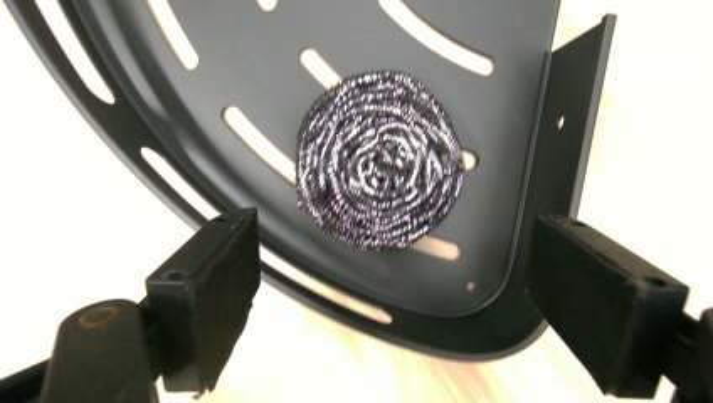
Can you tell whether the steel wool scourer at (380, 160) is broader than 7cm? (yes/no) No.
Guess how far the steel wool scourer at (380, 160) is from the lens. 120mm.
